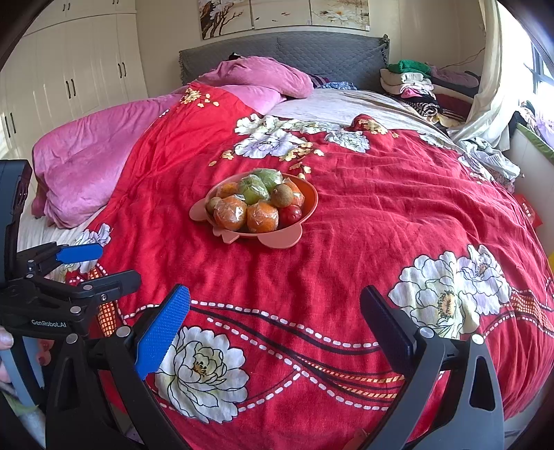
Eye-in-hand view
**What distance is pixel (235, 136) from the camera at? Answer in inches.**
19.9in.

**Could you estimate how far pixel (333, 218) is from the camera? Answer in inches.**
9.6in.

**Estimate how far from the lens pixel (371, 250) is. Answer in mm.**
199mm.

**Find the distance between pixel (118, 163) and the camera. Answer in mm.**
346mm.

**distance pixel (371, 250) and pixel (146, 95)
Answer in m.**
3.092m.

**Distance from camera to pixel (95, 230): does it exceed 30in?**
No.

